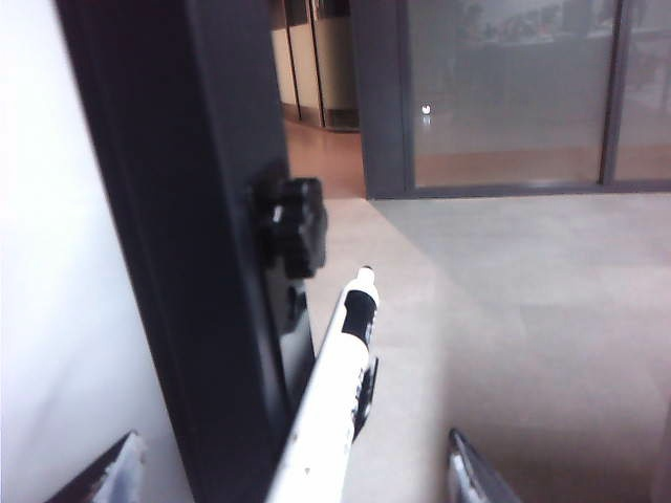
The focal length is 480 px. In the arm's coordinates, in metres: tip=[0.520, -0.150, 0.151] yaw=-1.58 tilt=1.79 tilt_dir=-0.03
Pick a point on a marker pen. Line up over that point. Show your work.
Marker pen: pixel (334, 394)
Spot straight below the gripper: (306, 499)
Error right in the picture ≈ 0.006 m
Error up in the picture ≈ 0.032 m
Picture right, in the arm's axes = (cos(yaw), sin(yaw)) = (cos(-1.58), sin(-1.58)) = (-0.009, -1.000)
Picture up, in the arm's axes = (-sin(yaw), cos(yaw)) = (1.000, -0.009)
Move = error right * picture right + error up * picture up = 0.006 * (-0.009, -1.000) + 0.032 * (1.000, -0.009) = (0.032, -0.006) m
Goal = tip + move = (0.520, -0.150) + (0.032, -0.006) = (0.552, -0.156) m
Length of the move = sqrt(0.032^2 + (-0.006)^2) = 0.033 m
Lined up to begin with (within 0.02 m)? 0.033 >= 0.02, so no
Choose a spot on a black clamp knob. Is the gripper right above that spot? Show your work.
Black clamp knob: pixel (294, 225)
Spot straight below the gripper: (306, 499)
Error right in the picture ≈ 0.001 m
Error up in the picture ≈ 0.029 m
Picture right, in the arm's axes = (cos(yaw), sin(yaw)) = (cos(-1.58), sin(-1.58)) = (-0.009, -1.000)
Picture up, in the arm's axes = (-sin(yaw), cos(yaw)) = (1.000, -0.009)
Move = error right * picture right + error up * picture up = 0.001 * (-0.009, -1.000) + 0.029 * (1.000, -0.009) = (0.029, -0.001) m
Goal = tip + move = (0.520, -0.150) + (0.029, -0.001) = (0.549, -0.151) m
Length of the move = sqrt(0.029^2 + (-0.001)^2) = 0.029 m
Lined up (within 0.02 m)? 0.029 >= 0.02, so no
